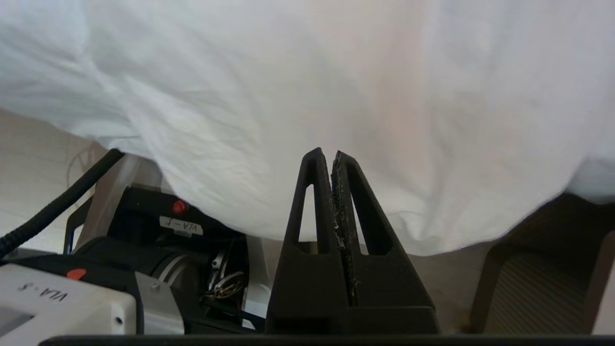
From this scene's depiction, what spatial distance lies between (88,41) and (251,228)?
214 millimetres

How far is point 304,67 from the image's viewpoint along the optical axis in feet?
0.648

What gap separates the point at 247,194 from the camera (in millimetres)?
272

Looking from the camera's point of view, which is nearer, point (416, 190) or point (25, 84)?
point (416, 190)

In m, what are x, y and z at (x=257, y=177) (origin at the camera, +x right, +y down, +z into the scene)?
(-0.043, 0.002, 0.260)

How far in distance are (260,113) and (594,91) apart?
0.203 metres

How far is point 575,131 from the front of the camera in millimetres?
187

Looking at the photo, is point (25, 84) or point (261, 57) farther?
point (25, 84)

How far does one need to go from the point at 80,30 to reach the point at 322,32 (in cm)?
22.2

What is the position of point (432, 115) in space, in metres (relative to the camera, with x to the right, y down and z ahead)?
(0.080, -0.038, 0.201)

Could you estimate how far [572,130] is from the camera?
7.37 inches

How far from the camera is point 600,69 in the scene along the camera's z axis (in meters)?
0.169

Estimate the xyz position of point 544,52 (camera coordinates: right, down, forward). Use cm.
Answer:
(13.2, -6.8, 17.2)

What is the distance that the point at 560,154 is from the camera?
19.8cm

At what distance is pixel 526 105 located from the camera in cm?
18.7

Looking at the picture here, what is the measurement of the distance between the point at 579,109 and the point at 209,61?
23.5cm

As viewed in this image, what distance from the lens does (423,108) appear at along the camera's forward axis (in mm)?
200

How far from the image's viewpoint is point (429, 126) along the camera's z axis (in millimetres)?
205

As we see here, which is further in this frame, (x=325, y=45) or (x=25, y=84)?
(x=25, y=84)

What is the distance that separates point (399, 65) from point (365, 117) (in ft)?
0.126
